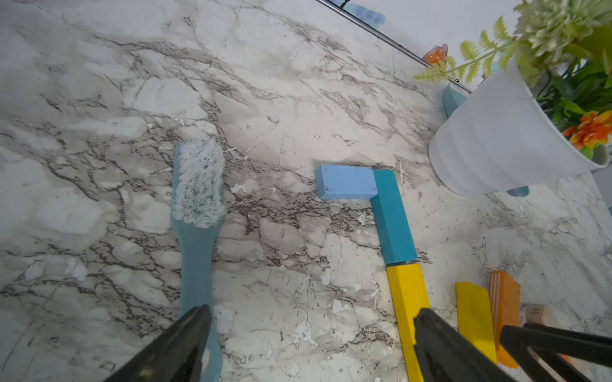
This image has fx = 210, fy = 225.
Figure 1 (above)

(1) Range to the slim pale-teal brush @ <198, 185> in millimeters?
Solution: 155 millimetres
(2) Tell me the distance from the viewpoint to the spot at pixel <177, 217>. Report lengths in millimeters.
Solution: 147 millimetres
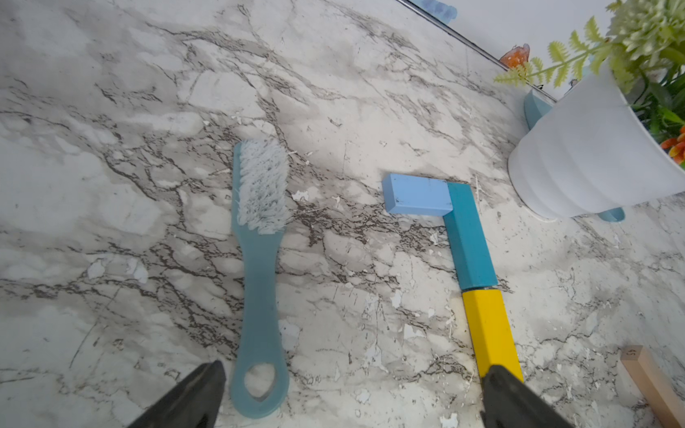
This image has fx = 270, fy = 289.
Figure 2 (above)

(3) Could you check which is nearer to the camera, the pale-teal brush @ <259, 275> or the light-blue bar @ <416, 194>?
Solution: The pale-teal brush
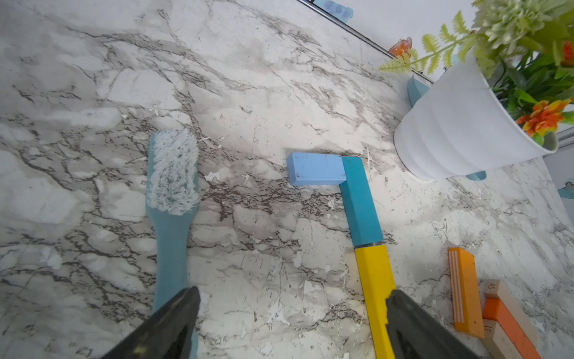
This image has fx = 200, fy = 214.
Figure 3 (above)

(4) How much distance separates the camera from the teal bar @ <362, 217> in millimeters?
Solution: 206 millimetres
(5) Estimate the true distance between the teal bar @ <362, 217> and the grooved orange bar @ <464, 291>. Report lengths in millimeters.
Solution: 151 millimetres
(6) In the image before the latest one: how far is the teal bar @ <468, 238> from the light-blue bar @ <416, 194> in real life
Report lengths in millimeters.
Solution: 59 millimetres
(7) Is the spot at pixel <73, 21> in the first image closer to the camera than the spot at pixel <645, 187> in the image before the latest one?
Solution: Yes
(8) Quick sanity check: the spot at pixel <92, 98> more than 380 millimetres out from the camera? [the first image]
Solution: No
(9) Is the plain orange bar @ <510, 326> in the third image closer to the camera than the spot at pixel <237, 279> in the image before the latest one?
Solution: No
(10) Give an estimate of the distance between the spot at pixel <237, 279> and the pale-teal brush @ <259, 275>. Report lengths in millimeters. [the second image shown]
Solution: 13 millimetres
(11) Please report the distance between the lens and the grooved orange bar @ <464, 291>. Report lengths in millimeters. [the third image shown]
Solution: 229 millimetres
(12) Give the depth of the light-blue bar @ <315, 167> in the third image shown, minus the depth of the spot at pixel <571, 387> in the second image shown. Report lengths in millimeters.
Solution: -31 millimetres
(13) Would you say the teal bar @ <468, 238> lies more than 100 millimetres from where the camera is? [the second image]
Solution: Yes
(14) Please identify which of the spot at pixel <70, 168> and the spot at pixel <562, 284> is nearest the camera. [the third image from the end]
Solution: The spot at pixel <70, 168>
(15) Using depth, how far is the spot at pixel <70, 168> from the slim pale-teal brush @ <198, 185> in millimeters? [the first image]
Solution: 81 millimetres
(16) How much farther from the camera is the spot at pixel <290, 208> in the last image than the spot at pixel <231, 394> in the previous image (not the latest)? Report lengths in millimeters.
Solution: 47 millimetres
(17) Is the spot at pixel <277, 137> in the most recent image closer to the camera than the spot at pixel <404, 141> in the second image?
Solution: Yes
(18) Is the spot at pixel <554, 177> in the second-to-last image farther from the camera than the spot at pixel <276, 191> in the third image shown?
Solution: Yes
